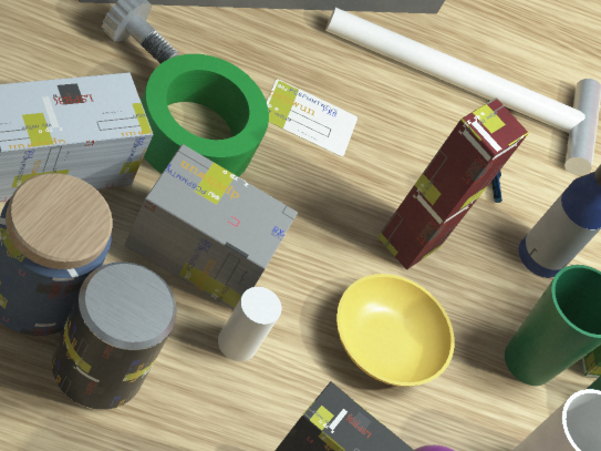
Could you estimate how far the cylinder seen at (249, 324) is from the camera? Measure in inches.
~45.3 inches
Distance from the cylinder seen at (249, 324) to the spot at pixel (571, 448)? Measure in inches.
~10.7 inches
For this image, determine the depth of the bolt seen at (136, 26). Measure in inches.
~51.8 inches
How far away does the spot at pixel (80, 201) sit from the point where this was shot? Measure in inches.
~42.9 inches
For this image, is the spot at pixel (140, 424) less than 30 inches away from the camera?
nope
